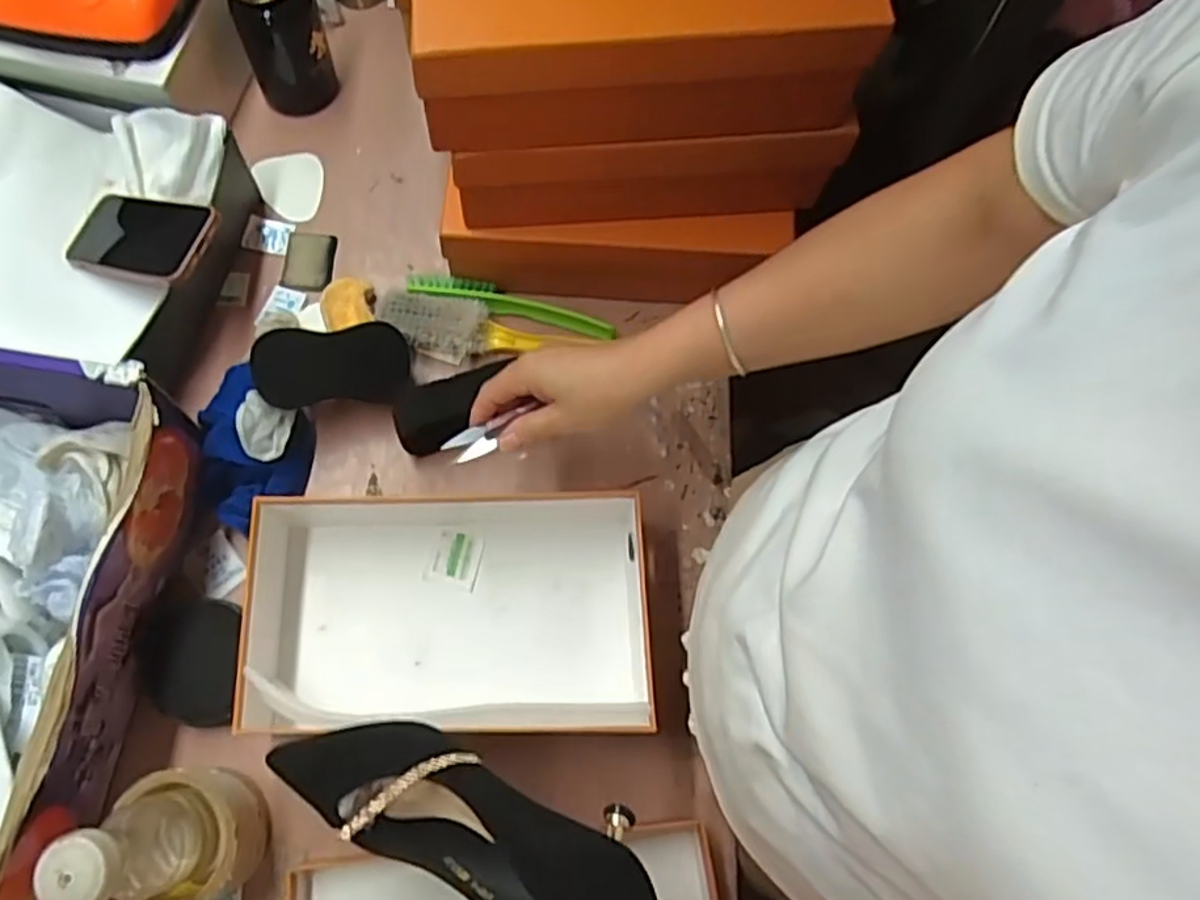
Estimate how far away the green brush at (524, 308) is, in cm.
70.3
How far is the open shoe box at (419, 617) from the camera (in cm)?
60.2
